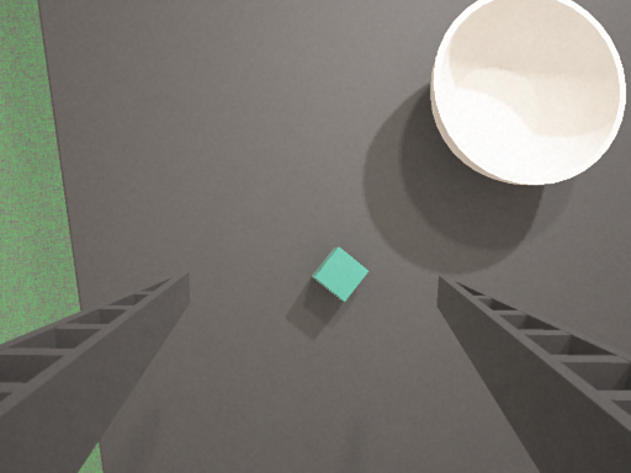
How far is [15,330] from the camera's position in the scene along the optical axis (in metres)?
0.852

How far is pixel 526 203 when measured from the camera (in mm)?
261

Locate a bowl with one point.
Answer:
(528,90)

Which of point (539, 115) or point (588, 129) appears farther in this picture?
point (539, 115)

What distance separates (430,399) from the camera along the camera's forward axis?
250 millimetres

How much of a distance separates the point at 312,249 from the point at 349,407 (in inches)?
3.51

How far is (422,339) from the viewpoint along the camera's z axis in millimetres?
252

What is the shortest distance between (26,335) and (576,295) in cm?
27.0

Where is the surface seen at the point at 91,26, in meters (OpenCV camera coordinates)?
(-0.123, -0.116, 0.246)

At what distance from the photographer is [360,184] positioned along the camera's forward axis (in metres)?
0.254

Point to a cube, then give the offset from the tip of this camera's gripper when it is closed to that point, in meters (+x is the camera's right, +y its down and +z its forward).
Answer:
(340,274), offset (0.014, 0.000, 0.063)

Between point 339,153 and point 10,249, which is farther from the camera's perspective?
point 10,249

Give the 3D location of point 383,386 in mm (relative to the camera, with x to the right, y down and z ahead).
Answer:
(38, 83, 248)

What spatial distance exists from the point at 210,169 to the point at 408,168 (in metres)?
0.112

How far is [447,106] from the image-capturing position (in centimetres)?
25.3

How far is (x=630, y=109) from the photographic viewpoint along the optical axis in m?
0.270

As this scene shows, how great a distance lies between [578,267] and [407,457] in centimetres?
14.7

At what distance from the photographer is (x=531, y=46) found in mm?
251

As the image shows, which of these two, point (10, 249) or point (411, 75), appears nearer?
point (411, 75)
